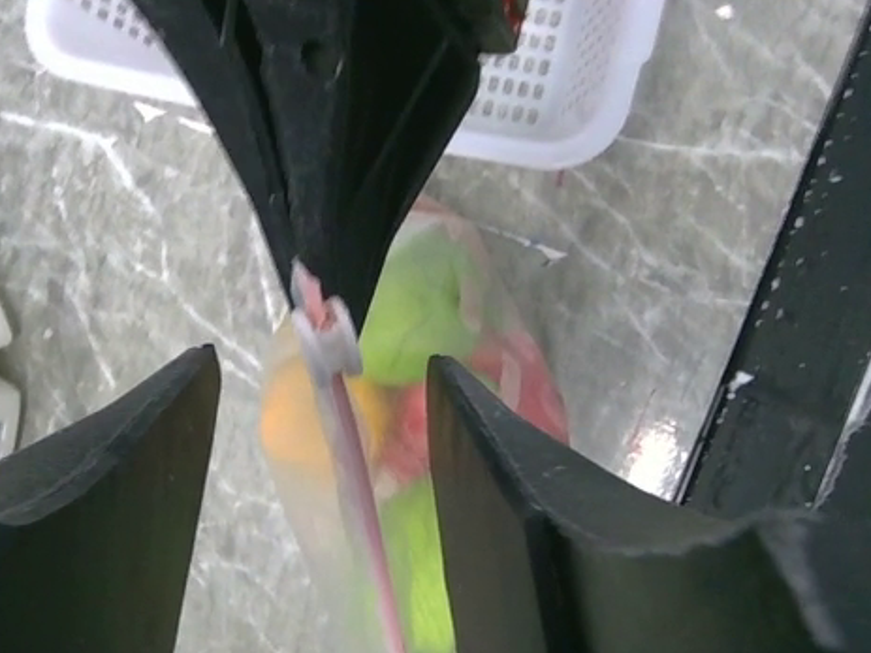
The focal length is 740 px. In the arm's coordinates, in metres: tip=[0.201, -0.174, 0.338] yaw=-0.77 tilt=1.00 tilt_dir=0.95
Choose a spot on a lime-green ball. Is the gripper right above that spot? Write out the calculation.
Lime-green ball: pixel (399, 352)
Going straight down, the gripper lands at: (464, 363)
Error right in the picture ≈ -0.012 m
Error up in the picture ≈ 0.005 m
Picture right, in the arm's axes = (cos(yaw), sin(yaw)) = (cos(-0.77), sin(-0.77)) = (0.718, -0.696)
Picture up, in the arm's axes = (-sin(yaw), cos(yaw)) = (0.696, 0.718)
Move = error right × picture right + error up × picture up = -0.012 × (0.718, -0.696) + 0.005 × (0.696, 0.718) = (-0.005, 0.012) m
Goal = tip + move = (0.201, -0.174) + (-0.005, 0.012) = (0.196, -0.162) m
Distance to move = √((-0.005)² + 0.012²) = 0.013 m
Lined up (within 0.02 m)? 0.013 < 0.02, so yes
